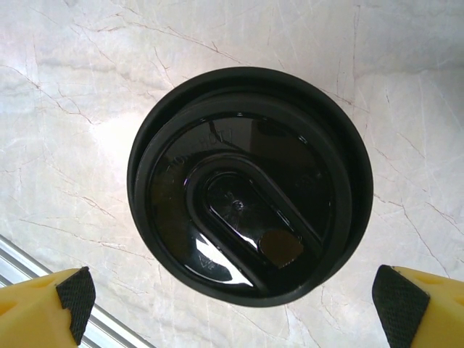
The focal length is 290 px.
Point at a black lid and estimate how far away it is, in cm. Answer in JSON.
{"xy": [245, 202], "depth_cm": 9.4}
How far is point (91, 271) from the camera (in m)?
0.26
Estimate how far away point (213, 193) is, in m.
0.09
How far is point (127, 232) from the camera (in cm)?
24.5
